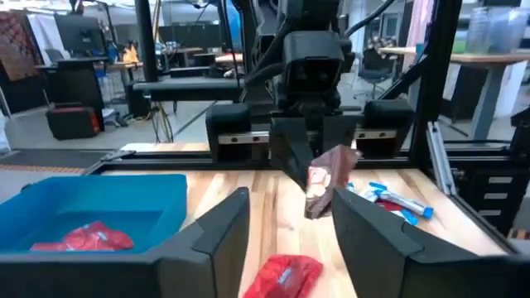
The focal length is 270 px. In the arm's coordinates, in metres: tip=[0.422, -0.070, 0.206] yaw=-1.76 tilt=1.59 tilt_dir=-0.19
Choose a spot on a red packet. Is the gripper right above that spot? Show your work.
Red packet: pixel (288, 273)
Spot straight below the gripper: below the image
Gap right in the image ≈ 0.014 m
Gap up in the image ≈ 0.161 m
Image right, in the arm's axes = (cos(yaw), sin(yaw)) = (cos(-1.76), sin(-1.76)) = (-0.188, -0.982)
Image up, in the arm's axes = (-sin(yaw), cos(yaw)) = (0.982, -0.188)
Move = gap right * image right + gap up * image up = 0.014 * (-0.188, -0.982) + 0.161 * (0.982, -0.188) = (0.155, -0.044) m
New position = tip + move = (0.422, -0.070) + (0.155, -0.044) = (0.577, -0.114) m
Length of the move = sqrt(0.155^2 + (-0.044)^2) = 0.161 m
Lined up (within 0.02 m)? 0.161 >= 0.02, so no
